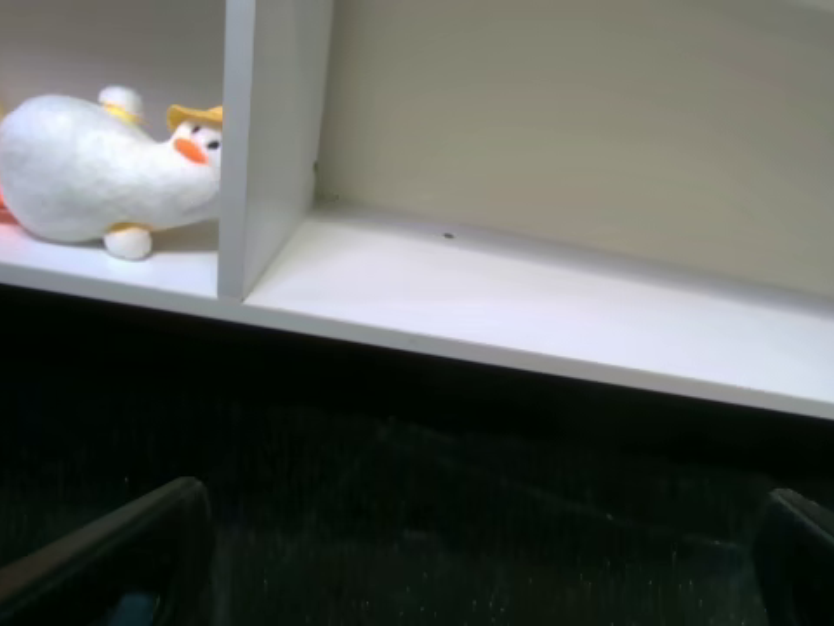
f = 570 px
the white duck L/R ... left
